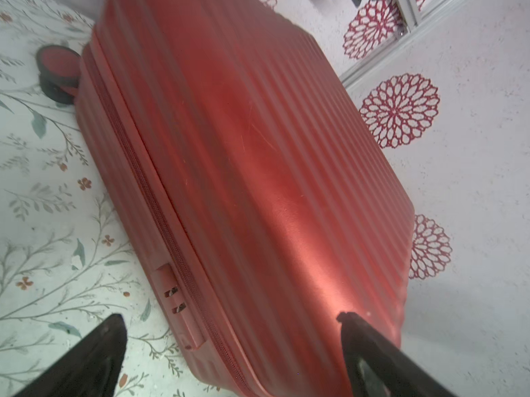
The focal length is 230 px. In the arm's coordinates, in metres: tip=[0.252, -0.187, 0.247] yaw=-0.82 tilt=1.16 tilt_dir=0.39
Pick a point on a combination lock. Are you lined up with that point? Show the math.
Combination lock: at (176, 303)
Going straight down, the gripper lands at: (103, 339)
Gap right in the image ≈ 0.039 m
Gap up in the image ≈ 0.028 m
Image right, in the arm's axes = (cos(yaw), sin(yaw)) = (cos(-0.82), sin(-0.82)) = (0.682, -0.731)
Image up, in the arm's axes = (-sin(yaw), cos(yaw)) = (0.731, 0.682)
Move = gap right × image right + gap up × image up = 0.039 × (0.682, -0.731) + 0.028 × (0.731, 0.682) = (0.047, -0.009) m
New position = tip + move = (0.252, -0.187) + (0.047, -0.009) = (0.299, -0.196) m
Length of the move = √(0.047² + (-0.009)²) = 0.048 m
Lined up (within 0.02 m)? 0.048 ≥ 0.02, so no
